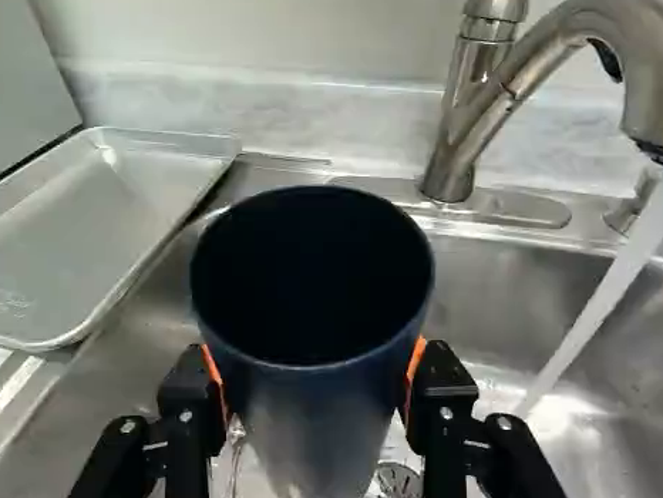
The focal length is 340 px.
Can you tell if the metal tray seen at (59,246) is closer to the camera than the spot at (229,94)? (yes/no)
yes
